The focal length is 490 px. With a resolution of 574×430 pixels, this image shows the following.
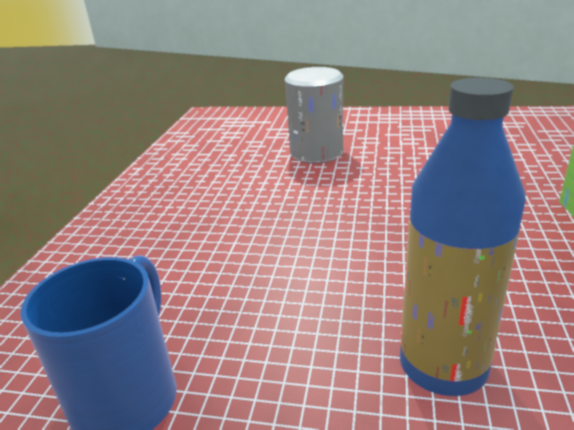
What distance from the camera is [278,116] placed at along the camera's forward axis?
0.827 meters

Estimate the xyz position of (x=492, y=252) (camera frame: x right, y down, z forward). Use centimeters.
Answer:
(11.2, 2.0, 26.7)

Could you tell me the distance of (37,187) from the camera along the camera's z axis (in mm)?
2206

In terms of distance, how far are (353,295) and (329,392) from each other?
0.342ft

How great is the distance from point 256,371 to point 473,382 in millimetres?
148

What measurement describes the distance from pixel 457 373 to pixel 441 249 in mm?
95

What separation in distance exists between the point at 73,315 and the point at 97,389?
0.215 ft

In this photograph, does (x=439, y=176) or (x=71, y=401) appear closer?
(x=439, y=176)

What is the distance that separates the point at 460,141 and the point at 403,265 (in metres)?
0.214

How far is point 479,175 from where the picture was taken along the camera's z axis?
253 millimetres

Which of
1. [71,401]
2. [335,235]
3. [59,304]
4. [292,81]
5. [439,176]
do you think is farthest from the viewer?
[292,81]

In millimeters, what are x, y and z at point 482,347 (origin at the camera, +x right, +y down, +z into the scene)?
(122, 82, 305)

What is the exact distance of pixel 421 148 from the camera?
675 mm

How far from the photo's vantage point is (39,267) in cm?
48.6

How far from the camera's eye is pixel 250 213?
55.0 centimetres

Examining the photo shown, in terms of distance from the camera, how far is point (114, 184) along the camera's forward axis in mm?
640

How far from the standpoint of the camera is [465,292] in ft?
0.920

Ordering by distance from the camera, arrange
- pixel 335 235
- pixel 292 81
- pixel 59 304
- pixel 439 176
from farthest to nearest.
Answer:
pixel 292 81 → pixel 335 235 → pixel 59 304 → pixel 439 176

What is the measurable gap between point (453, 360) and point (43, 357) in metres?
0.244

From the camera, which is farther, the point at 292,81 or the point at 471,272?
the point at 292,81

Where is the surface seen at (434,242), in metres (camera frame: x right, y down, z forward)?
(0.082, 0.015, 0.274)

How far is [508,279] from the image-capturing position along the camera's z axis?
28.9cm

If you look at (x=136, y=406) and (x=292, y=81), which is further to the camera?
(x=292, y=81)
